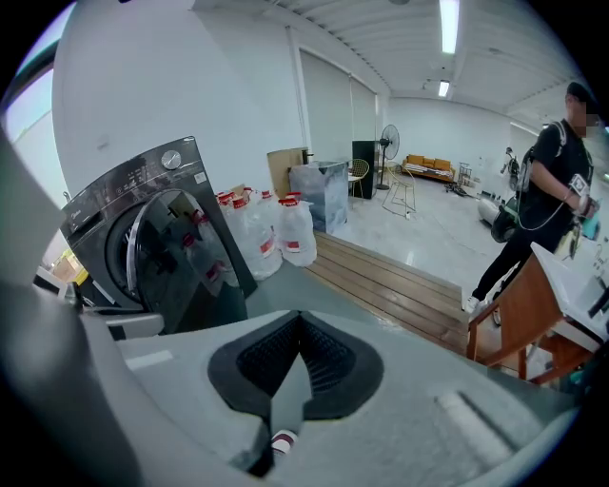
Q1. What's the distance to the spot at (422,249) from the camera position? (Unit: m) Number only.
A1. 1.29

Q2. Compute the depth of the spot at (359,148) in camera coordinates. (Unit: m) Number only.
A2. 2.11

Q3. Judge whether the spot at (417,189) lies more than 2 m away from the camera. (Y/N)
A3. Y.

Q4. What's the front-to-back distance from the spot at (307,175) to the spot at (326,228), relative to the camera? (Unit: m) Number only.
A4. 0.22

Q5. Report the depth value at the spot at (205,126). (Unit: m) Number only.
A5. 0.82

